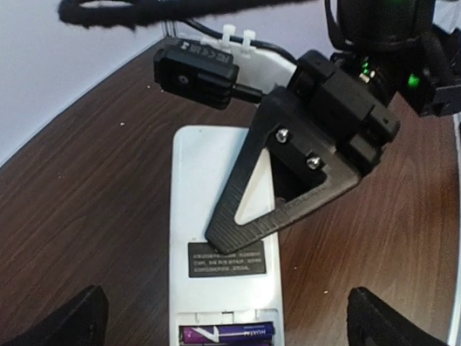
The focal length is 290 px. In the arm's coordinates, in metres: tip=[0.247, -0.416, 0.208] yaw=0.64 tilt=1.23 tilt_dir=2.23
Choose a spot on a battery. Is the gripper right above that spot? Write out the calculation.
Battery: at (214, 334)
Spot straight below the gripper: (230, 329)
Offset right in the picture ≈ -0.007 m
Offset up in the picture ≈ -0.002 m
Picture right, in the arm's axes = (cos(yaw), sin(yaw)) = (cos(0.64), sin(0.64)) = (0.802, 0.597)
Picture up, in the arm's axes = (-sin(yaw), cos(yaw)) = (-0.597, 0.802)
Move = offset right × picture right + offset up × picture up = -0.007 × (0.802, 0.597) + (-0.002) × (-0.597, 0.802) = (-0.004, -0.006) m
New position = tip + move = (0.247, -0.416) + (-0.004, -0.006) = (0.243, -0.422) m
Distance to move = √((-0.004)² + (-0.006)²) = 0.007 m
Lined up (within 0.02 m)? 0.007 < 0.02, so yes
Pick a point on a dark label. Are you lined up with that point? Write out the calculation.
Dark label: at (207, 263)
Spot straight below the gripper: (230, 329)
Offset right in the picture ≈ -0.010 m
Offset up in the picture ≈ 0.029 m
Picture right, in the arm's axes = (cos(yaw), sin(yaw)) = (cos(0.64), sin(0.64)) = (0.802, 0.597)
Picture up, in the arm's axes = (-sin(yaw), cos(yaw)) = (-0.597, 0.802)
Move = offset right × picture right + offset up × picture up = -0.010 × (0.802, 0.597) + 0.029 × (-0.597, 0.802) = (-0.025, 0.017) m
New position = tip + move = (0.247, -0.416) + (-0.025, 0.017) = (0.222, -0.399) m
Distance to move = √((-0.025)² + 0.017²) = 0.030 m
Lined up (within 0.02 m)? 0.030 ≥ 0.02, so no
